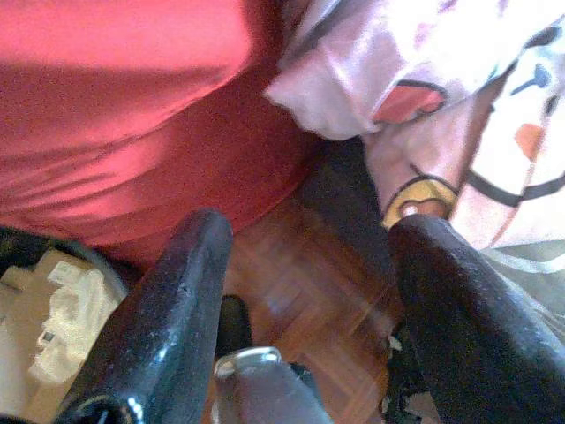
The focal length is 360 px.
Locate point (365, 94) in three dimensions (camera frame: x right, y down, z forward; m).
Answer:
(0.061, -0.086, 0.258)

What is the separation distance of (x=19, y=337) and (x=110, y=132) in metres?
0.400

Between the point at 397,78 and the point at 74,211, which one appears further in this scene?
the point at 74,211

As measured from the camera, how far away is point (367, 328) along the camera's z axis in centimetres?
67.2

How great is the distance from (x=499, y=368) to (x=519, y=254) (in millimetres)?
329

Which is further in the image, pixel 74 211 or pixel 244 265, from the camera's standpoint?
pixel 244 265

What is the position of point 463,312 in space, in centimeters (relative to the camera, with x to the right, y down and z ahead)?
(3.4, 1.9, 6.6)

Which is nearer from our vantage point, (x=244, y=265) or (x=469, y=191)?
(x=469, y=191)

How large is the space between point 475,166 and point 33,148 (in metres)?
0.313

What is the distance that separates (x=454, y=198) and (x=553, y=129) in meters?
0.086

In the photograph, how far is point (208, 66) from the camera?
0.732 feet

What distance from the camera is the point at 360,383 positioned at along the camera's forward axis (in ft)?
2.136

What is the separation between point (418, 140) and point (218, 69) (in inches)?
6.87

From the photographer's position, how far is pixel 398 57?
240mm

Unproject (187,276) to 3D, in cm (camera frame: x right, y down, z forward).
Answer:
(-1.8, 1.2, 6.9)

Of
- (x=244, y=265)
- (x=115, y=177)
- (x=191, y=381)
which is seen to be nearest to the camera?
(x=191, y=381)

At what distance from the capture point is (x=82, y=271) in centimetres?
47.7

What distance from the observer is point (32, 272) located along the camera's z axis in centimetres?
48.9

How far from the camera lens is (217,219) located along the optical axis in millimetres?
97

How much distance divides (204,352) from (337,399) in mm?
659

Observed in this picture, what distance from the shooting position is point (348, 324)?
670 millimetres

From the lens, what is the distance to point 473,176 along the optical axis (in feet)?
0.918

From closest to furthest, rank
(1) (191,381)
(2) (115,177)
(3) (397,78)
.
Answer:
(1) (191,381) → (3) (397,78) → (2) (115,177)
